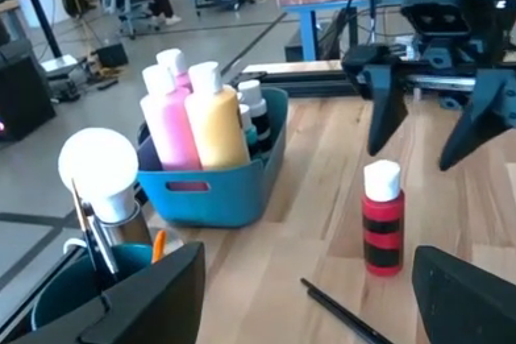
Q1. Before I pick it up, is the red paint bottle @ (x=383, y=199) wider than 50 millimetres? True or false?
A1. False

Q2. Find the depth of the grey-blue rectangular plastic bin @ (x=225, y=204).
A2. Around 428 millimetres

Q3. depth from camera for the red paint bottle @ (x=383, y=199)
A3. Around 322 millimetres

